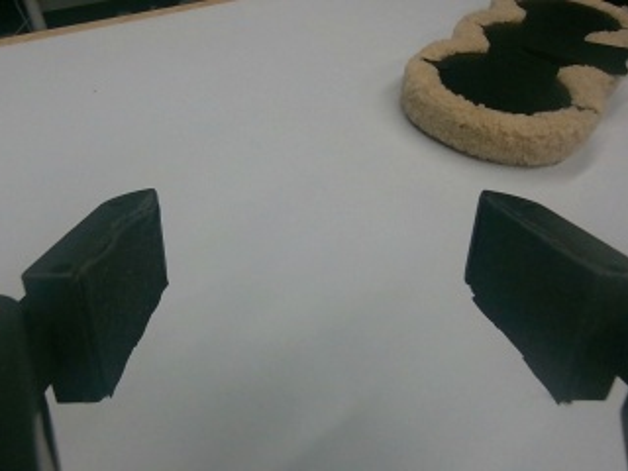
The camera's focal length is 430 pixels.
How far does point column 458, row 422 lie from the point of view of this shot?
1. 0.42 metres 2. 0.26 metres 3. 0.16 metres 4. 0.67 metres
3
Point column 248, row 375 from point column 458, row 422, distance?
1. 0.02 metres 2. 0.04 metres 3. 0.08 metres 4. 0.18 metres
3
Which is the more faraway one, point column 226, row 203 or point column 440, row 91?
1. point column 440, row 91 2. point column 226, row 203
1
